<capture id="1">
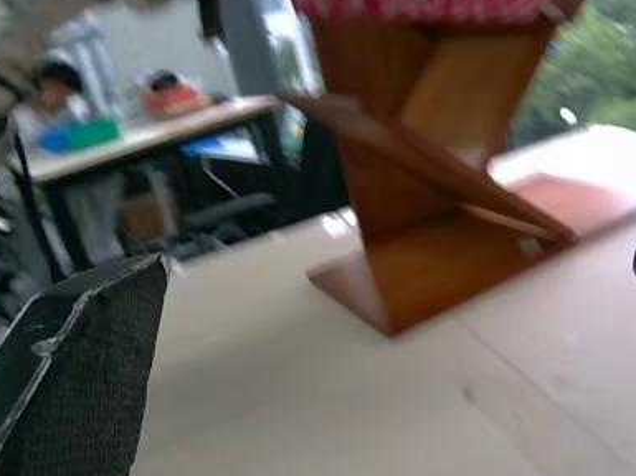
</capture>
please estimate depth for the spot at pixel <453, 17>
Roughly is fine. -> Approximately 43 cm
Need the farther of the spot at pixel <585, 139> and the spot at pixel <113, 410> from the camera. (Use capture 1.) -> The spot at pixel <585, 139>
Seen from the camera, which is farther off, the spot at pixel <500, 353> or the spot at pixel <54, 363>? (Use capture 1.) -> The spot at pixel <500, 353>
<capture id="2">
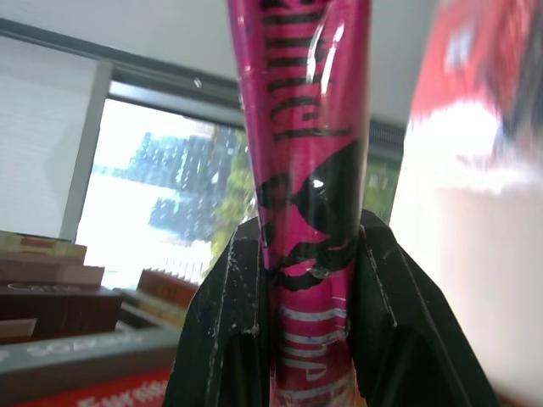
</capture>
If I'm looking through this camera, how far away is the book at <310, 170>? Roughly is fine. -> Approximately 6 cm
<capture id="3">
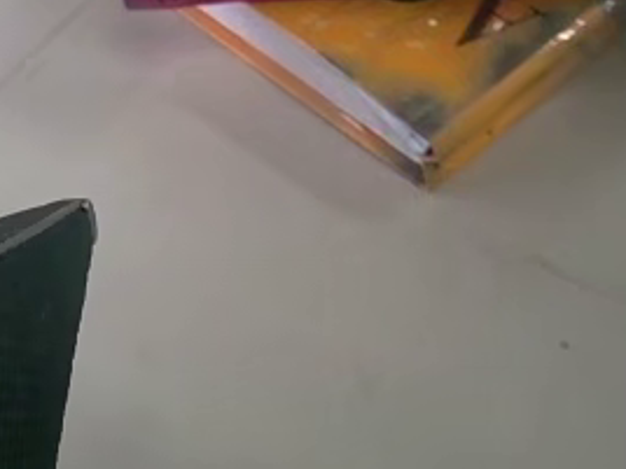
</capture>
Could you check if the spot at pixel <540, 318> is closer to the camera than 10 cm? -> No
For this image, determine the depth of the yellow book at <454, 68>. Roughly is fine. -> Approximately 24 cm
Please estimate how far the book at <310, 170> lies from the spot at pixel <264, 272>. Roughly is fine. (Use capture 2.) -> Approximately 2 cm
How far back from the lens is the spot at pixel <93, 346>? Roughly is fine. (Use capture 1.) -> Approximately 8 cm
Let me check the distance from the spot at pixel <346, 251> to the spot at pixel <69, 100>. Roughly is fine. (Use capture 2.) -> Approximately 103 cm
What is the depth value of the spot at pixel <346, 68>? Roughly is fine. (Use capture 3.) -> Approximately 24 cm
